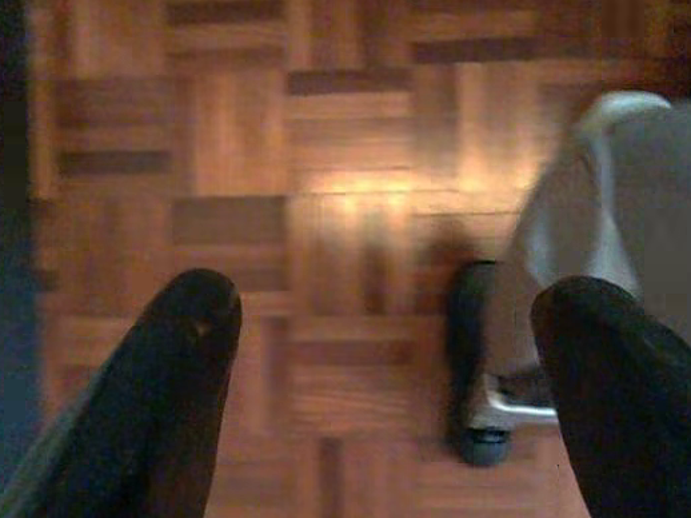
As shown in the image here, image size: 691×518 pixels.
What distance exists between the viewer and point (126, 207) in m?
0.584

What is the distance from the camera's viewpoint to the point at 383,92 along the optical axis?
1.863ft

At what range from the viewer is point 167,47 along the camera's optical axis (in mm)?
580

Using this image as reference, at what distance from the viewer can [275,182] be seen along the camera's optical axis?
57.7 cm

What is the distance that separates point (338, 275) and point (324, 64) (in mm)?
220

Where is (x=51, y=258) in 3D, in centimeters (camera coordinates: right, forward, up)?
(-31.6, 58.6, 0.1)

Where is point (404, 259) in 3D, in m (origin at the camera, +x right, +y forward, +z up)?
(0.062, 0.570, -0.001)

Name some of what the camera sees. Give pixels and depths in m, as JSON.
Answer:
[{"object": "parquet floor", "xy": [318, 220], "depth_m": 0.576}]

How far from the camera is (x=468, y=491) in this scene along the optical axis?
571mm

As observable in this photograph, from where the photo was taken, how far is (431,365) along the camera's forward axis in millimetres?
570

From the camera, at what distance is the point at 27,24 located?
583 mm

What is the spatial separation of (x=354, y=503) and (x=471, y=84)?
458 millimetres

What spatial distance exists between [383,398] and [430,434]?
62mm

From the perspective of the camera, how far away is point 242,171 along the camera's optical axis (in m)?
0.579

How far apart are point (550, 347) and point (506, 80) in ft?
1.695
